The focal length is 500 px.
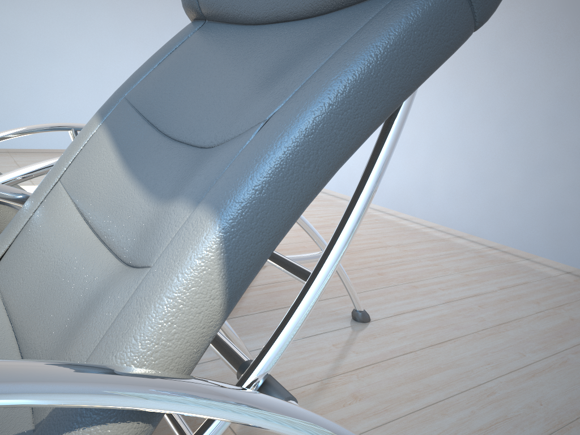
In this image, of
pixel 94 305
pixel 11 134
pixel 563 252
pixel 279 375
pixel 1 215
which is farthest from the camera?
pixel 563 252

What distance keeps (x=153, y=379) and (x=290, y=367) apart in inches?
49.0

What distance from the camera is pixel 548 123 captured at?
288cm

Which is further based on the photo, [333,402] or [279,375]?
[279,375]

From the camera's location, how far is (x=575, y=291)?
2.54 metres

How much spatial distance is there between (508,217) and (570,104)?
740 millimetres

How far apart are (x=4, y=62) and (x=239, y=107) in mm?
5573

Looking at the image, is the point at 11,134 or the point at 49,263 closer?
the point at 49,263

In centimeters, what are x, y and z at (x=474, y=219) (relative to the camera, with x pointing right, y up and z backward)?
(122, -1, -333)

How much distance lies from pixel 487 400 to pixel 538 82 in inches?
82.8

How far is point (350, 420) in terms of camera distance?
136cm

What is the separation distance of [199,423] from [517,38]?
282cm

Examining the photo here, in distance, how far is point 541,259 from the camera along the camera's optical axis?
2962 mm

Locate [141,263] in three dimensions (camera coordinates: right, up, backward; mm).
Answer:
(-172, -54, -583)

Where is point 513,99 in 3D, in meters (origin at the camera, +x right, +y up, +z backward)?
(1.35, 0.72, -3.04)

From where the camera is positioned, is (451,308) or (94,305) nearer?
(94,305)

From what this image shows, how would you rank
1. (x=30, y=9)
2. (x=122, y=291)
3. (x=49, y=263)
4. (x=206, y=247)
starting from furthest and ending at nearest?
(x=30, y=9) > (x=49, y=263) > (x=122, y=291) > (x=206, y=247)

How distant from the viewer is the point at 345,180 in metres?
4.38

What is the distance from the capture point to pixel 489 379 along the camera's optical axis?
5.36ft

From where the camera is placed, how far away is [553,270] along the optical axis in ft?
9.38

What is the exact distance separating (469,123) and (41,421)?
10.7ft

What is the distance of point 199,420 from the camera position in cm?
131

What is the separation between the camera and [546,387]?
1616mm
